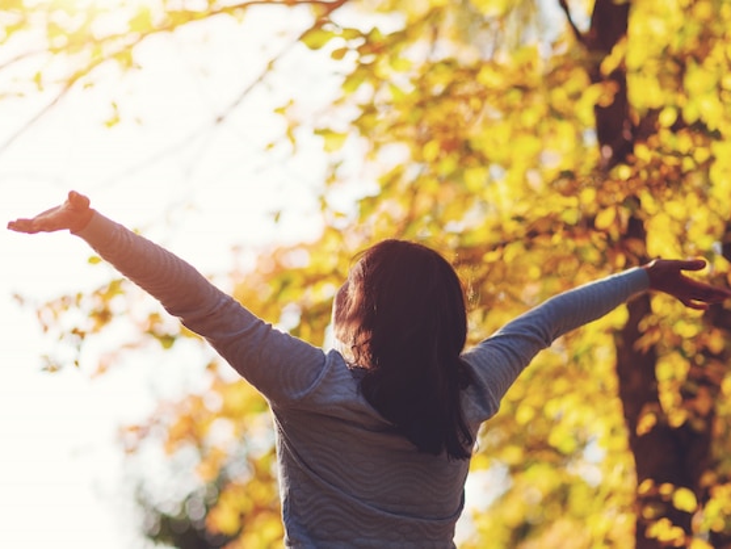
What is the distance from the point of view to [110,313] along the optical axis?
17.4 feet

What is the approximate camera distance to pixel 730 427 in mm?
6218

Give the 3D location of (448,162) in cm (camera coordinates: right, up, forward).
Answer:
(40, 55, 564)

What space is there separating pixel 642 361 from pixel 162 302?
4088 mm

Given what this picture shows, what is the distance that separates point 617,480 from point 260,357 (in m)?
4.91

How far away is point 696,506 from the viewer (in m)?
5.55

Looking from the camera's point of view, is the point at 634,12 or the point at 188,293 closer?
the point at 188,293

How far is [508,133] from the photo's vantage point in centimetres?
605

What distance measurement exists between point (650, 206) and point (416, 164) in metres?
1.32

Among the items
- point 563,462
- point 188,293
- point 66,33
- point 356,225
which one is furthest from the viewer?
point 563,462

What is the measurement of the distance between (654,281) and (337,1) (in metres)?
2.22

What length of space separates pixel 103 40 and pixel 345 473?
10.0ft

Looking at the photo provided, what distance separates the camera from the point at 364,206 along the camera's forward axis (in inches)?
204

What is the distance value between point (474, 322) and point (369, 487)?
3331 millimetres

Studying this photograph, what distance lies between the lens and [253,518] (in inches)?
302

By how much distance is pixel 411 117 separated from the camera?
5.35 metres

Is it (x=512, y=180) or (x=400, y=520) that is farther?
(x=512, y=180)

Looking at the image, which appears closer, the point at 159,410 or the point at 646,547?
the point at 646,547

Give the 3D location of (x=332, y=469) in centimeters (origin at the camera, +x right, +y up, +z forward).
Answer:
(-6, -39, 229)

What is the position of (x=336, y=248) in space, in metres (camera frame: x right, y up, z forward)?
(-0.15, 0.13, 5.97)

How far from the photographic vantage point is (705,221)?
18.5ft

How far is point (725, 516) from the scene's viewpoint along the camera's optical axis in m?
5.61

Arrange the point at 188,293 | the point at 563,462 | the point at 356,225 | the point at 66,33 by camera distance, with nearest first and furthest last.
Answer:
the point at 188,293, the point at 66,33, the point at 356,225, the point at 563,462
